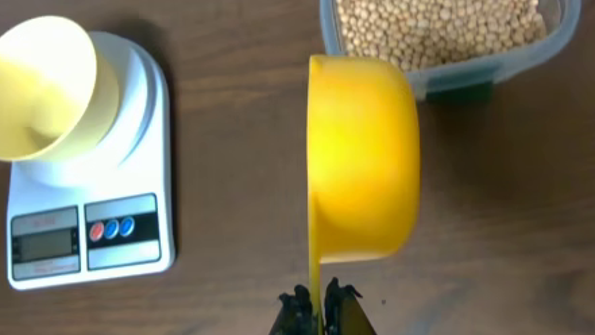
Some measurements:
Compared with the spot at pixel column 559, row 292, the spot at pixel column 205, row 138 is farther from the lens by 99 mm.
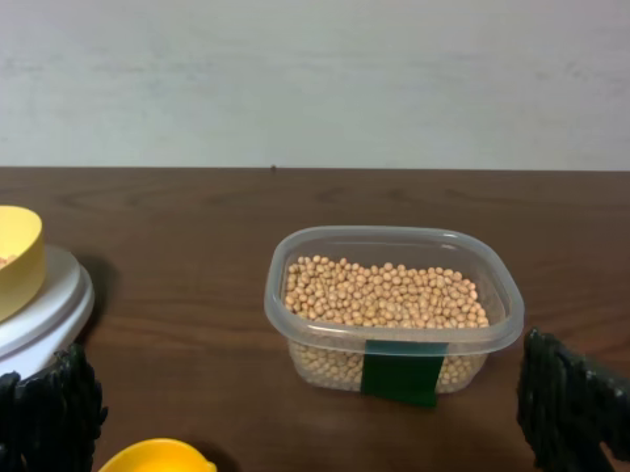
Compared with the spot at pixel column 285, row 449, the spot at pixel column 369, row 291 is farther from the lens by 61 mm.
